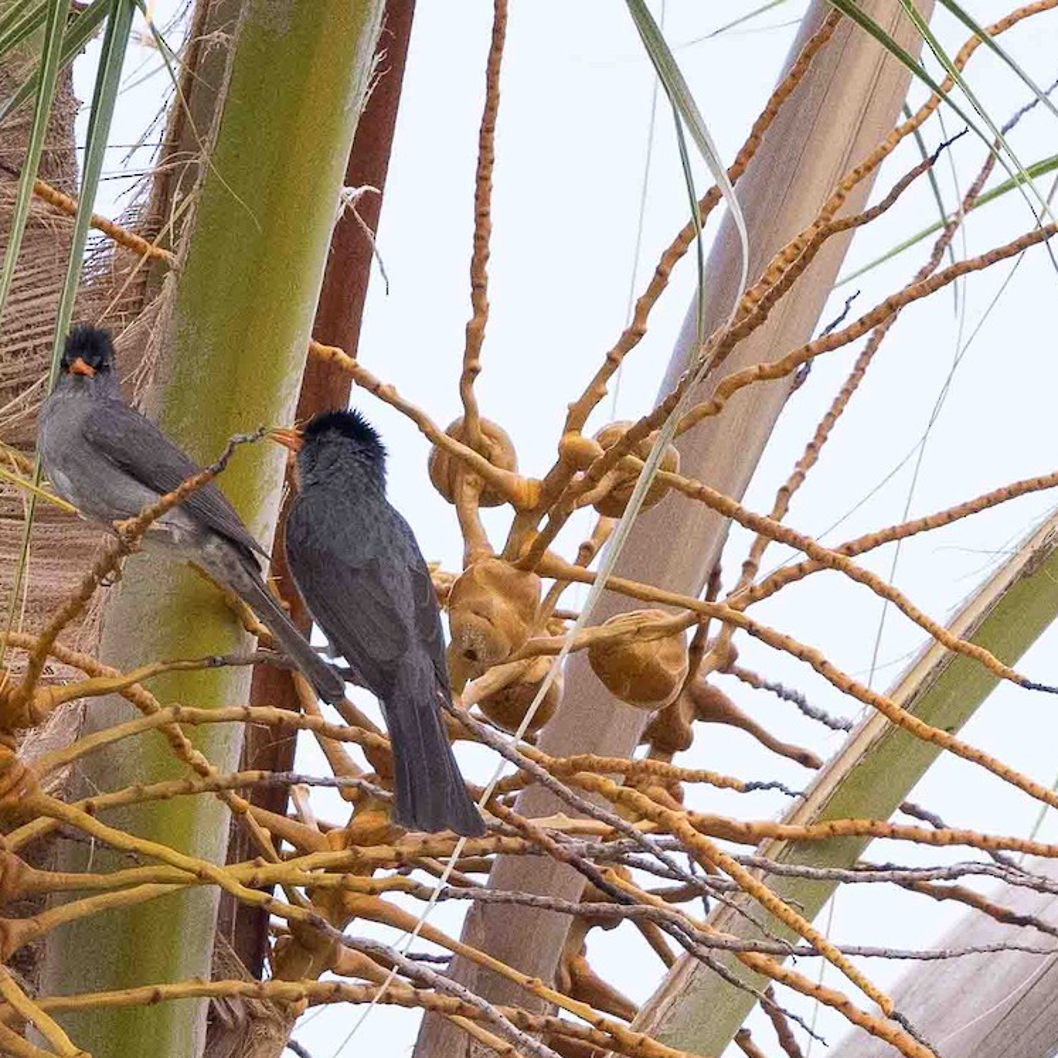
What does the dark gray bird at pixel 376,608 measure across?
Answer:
Approximately 0.07 m.
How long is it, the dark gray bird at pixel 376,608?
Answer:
That's around 0.24 m.
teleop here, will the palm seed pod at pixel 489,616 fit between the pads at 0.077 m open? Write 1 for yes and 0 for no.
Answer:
1
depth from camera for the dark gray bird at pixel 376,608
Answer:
It's 1.49 m away.
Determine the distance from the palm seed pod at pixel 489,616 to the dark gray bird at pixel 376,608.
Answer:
~0.21 m
